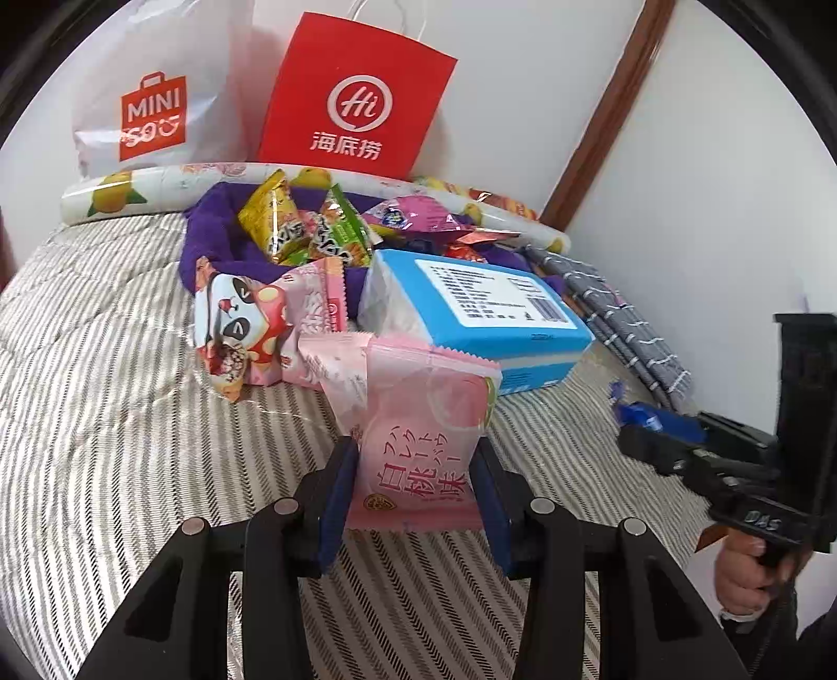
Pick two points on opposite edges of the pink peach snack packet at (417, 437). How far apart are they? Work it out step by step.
Physical size ≈ 3.9 cm
Edge pixels: (363, 431), (476, 444)
Size in pixels = √((476 − 363)² + (444 − 431)²) = 114 px
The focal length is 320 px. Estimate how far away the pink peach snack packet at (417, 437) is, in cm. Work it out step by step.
Depth = focal length × physical size ÷ size in pixels = 320 × 3.9 ÷ 114 = 10.9 cm
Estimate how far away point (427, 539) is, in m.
0.13
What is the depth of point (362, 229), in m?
0.22
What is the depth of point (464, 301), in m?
0.17
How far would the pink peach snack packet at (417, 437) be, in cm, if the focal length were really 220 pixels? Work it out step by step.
Depth = focal length × physical size ÷ size in pixels = 220 × 3.9 ÷ 114 = 7.5 cm
